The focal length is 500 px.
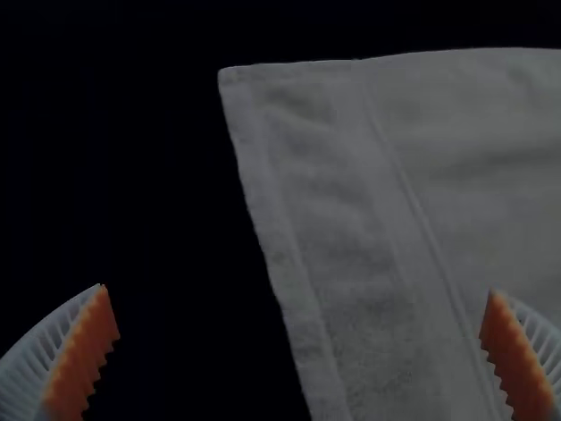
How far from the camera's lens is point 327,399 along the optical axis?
0.208 m

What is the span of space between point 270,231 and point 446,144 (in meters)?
0.122

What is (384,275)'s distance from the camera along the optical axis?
24.0 cm

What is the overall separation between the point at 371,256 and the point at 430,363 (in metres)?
0.062

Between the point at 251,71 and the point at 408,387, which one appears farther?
the point at 251,71

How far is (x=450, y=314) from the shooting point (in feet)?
0.757

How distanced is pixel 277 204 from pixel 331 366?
8.8 cm

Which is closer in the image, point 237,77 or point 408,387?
point 408,387

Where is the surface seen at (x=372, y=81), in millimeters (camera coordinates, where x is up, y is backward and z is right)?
(83, -306, 59)

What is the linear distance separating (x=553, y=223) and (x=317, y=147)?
152 mm

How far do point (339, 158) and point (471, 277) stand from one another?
0.323ft

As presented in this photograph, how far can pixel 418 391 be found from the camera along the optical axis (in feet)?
0.691

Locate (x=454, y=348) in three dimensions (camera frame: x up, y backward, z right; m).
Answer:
(-0.068, -0.222, 0.085)

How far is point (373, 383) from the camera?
0.698 ft

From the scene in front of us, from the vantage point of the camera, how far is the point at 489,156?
0.281 m

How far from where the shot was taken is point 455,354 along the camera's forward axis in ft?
0.721

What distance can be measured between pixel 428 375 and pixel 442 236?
77mm

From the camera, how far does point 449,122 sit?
0.293 metres

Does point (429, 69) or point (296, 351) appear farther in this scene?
point (429, 69)

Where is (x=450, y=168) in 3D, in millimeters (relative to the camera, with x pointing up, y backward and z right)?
(25, -275, 99)

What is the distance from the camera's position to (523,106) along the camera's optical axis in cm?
30.5
